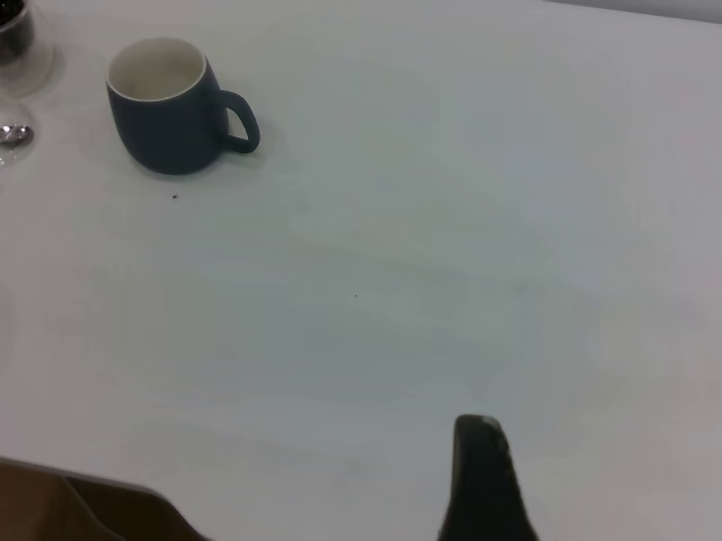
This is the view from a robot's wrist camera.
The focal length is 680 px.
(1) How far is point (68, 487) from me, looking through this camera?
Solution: approx. 47.5 centimeters
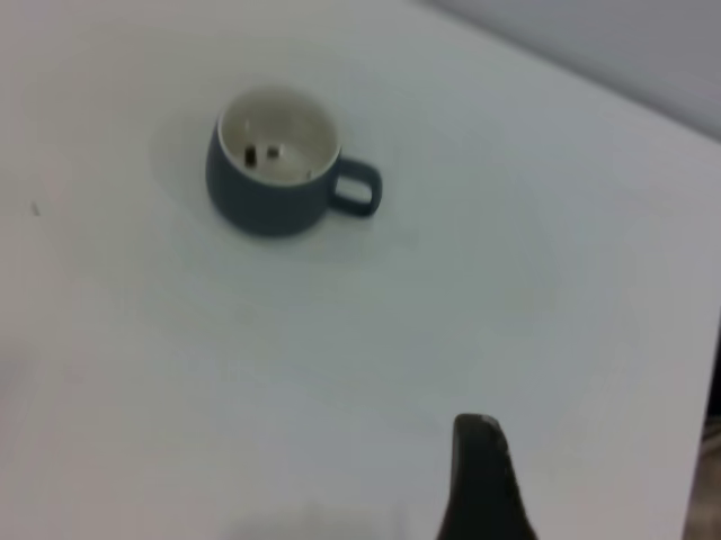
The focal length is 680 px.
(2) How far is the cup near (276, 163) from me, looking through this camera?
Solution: approx. 51.0 centimeters
